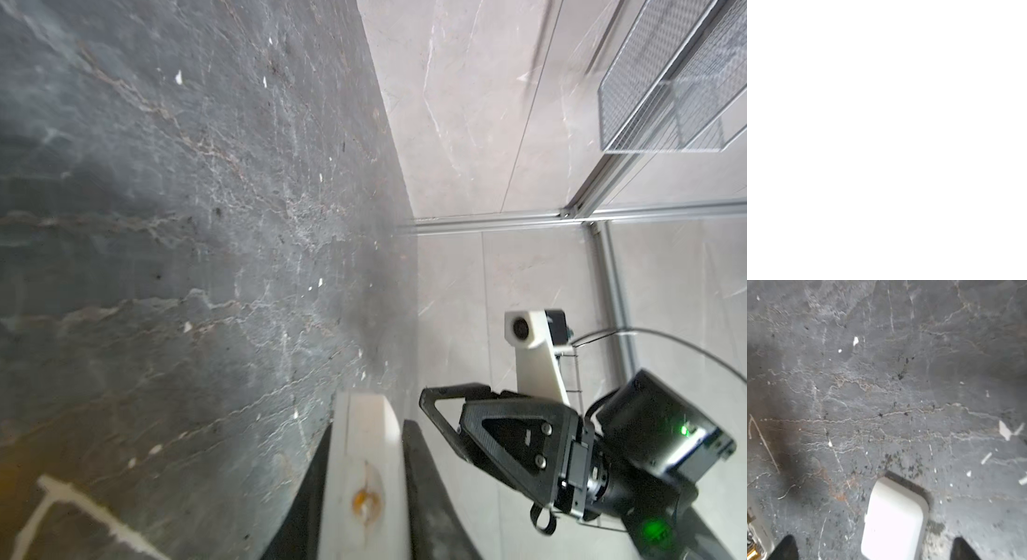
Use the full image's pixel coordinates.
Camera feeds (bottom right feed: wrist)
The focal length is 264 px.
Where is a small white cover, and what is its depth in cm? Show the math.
Location: (893, 529)
Edge pixels: (864, 520), (925, 535)
Span in pixels = sqrt((925 - 864)^2 + (535 - 520)^2) = 63 px
True span ≈ 4.0 cm
Depth = focal length * true span / span in pixels = 264 * 4.0 / 63 = 16.8 cm
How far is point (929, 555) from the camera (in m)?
0.166
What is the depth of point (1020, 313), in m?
0.131
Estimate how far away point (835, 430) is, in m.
0.207
